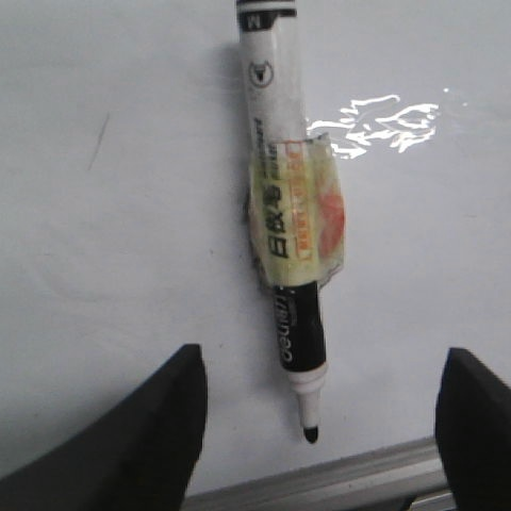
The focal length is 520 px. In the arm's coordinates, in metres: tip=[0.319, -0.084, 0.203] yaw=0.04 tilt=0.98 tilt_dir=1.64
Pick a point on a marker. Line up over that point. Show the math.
Marker: at (267, 23)
Spot straight below the gripper: (320, 474)
Gap right in the picture ~ -0.015 m
Gap up in the picture ~ 0.074 m
Picture right, in the arm's axes = (cos(yaw), sin(yaw)) = (cos(0.04), sin(0.04)) = (0.999, 0.040)
Picture up, in the arm's axes = (-sin(yaw), cos(yaw)) = (-0.040, 0.999)
Move = gap right * picture right + gap up * picture up = -0.015 * (0.999, 0.040) + 0.074 * (-0.040, 0.999) = (-0.018, 0.073) m
New position = tip + move = (0.319, -0.084) + (-0.018, 0.073) = (0.301, -0.011) m
Length of the move = sqrt((-0.018)**2 + 0.073**2) = 0.075 m
Lined up already (within 0.02 m)? 0.075 >= 0.02, so no
